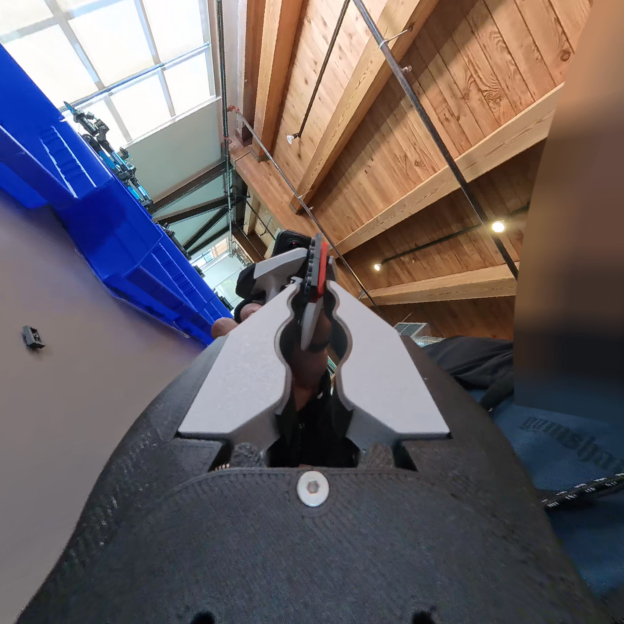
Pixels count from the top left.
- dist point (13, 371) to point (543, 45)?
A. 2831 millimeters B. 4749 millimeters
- A
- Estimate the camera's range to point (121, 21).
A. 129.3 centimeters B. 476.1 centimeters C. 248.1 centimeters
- C
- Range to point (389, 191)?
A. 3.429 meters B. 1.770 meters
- A
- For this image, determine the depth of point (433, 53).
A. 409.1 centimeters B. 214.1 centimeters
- B
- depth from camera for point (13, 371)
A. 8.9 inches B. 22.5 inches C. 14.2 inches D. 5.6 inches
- D
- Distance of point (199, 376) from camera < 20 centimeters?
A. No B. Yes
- B
